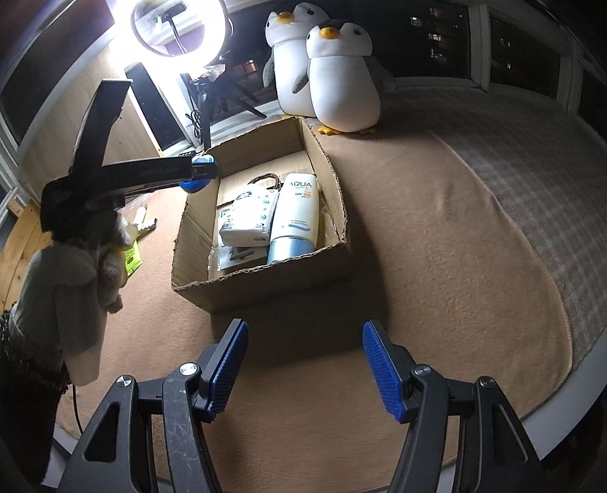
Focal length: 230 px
distance camera to the spot at (220, 299) - 21.1 centimeters
the spot at (485, 353)/the tube at (294, 212) closer to camera - the spot at (485, 353)
the spot at (367, 307) or the spot at (415, 109) nearer camera - the spot at (367, 307)
the spot at (416, 391) range from camera - 6.7 centimeters
camera range to the spot at (234, 449) - 15.9 centimeters
the spot at (209, 90) z-depth - 36.7 centimeters
est. distance the tube at (294, 212) to the spot at (209, 90) - 39.1 centimeters
